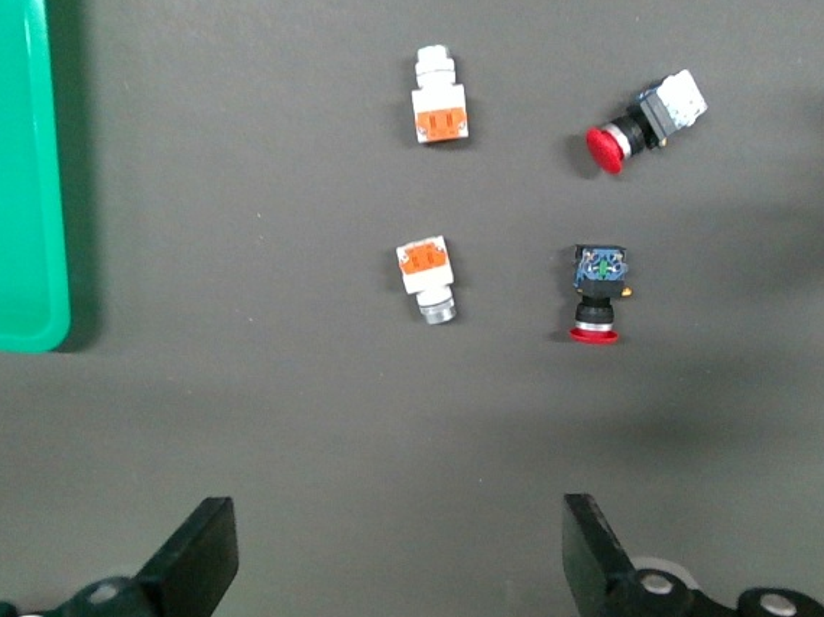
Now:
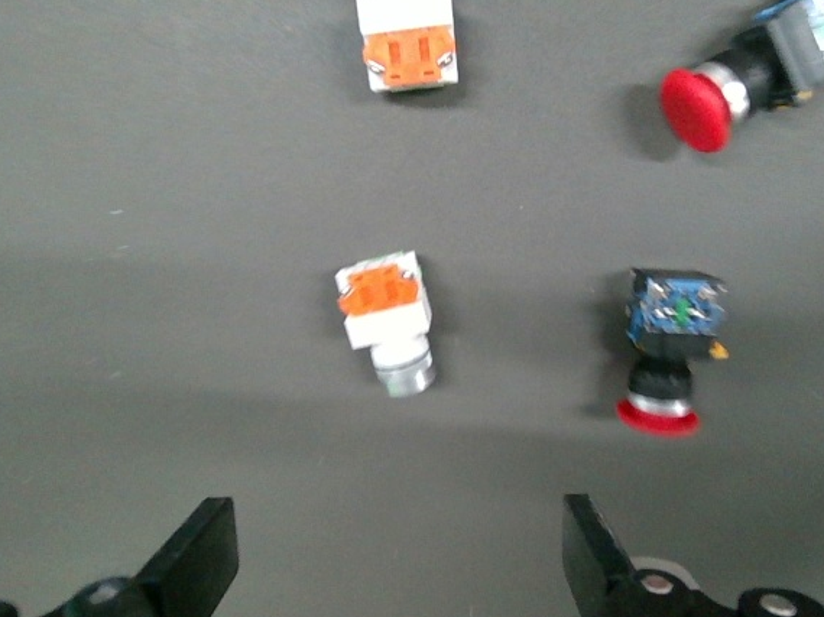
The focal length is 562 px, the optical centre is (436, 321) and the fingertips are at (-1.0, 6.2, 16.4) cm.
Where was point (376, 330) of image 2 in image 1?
[421, 282]
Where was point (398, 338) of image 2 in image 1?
[434, 287]
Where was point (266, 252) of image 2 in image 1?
[351, 238]
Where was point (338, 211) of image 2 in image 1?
[396, 212]
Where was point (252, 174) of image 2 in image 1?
[343, 191]
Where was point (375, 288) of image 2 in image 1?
[420, 257]
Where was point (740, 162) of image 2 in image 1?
[636, 179]
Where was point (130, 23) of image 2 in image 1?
[274, 104]
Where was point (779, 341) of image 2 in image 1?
[667, 286]
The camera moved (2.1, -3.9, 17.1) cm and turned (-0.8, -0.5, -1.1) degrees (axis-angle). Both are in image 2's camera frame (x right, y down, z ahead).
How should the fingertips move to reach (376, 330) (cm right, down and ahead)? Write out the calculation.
Match in image 1: (421, 282)
Lens distortion: small
Corrected for the turn = (421, 282) rotated by (0.8, 0.5, 1.1) degrees = (427, 274)
Disparity in y = 274 - 330 = -56 px
Pixels from centre = 274 - 321 = -47 px
Depth = (focal length * move down - pixels from centre * move ahead) / disparity = (562 * (-3.9) - (-47) * 17.1) / (-56) = (-2191.8 - (-803.7)) / (-56) = -1388.1 / (-56) = 24.8 cm
Right of the camera = (x - centre x) * depth / focal length = (376 - 436) * 24.8 / 562 = -2.6 cm
Down from the camera = (y - centre y) * depth / focal length = (330 - 321) * 24.8 / 562 = 0.4 cm
Offset = (right, down, depth) - fingertips = (-2.6, 0.4, 24.8) - (-1.0, 6.2, 16.4) = (-1.6, -5.8, 8.4) cm
Between the fingers? no
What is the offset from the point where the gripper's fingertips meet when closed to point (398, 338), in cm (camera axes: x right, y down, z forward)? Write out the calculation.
Match in image 1: (434, 287)
Lens distortion: small
Corrected for the turn = (434, 287) rotated by (0.8, 0.5, 1.1) degrees = (440, 279)
Disparity in y = 279 - 338 = -59 px
Pixels from centre = 279 - 321 = -42 px
Depth = (focal length * move down - pixels from centre * move ahead) / disparity = (562 * (-3.9) - (-42) * 17.1) / (-59) = (-2191.8 - (-718.2)) / (-59) = -1473.6 / (-59) = 25.0 cm
Right of the camera = (x - centre x) * depth / focal length = (398 - 436) * 25.0 / 562 = -1.7 cm
Down from the camera = (y - centre y) * depth / focal length = (338 - 321) * 25.0 / 562 = 0.8 cm
Offset = (right, down, depth) - fingertips = (-1.7, 0.8, 25.0) - (-1.0, 6.2, 16.4) = (-0.7, -5.4, 8.6) cm
Between the fingers? no
